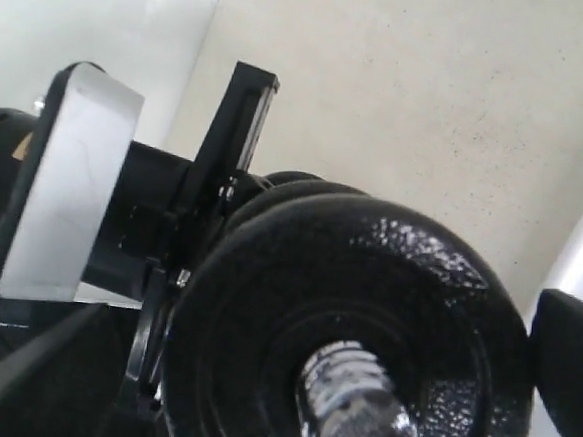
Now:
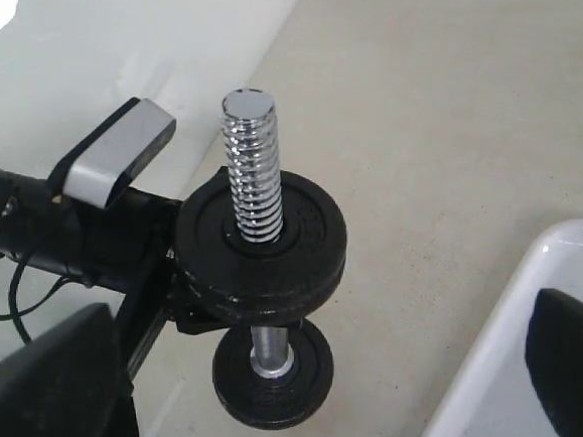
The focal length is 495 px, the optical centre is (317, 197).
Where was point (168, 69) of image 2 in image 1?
out of view
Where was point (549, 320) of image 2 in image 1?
on the gripper
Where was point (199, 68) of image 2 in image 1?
out of view
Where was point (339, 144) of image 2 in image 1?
[348, 2]
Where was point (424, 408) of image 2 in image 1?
hidden
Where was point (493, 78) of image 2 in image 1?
out of view
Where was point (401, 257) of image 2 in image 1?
[439, 142]
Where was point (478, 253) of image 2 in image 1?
[557, 122]
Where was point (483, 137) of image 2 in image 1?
out of view
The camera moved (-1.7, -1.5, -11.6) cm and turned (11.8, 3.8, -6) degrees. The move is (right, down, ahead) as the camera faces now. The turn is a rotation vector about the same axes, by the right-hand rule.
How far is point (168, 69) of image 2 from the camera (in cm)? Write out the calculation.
Match in image 1: out of view, so can't triangulate
Estimated depth ≈ 82.8 cm
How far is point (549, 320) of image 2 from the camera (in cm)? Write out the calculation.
Match in image 1: it moves with the camera, so can't triangulate
Estimated depth ≈ 9.8 cm
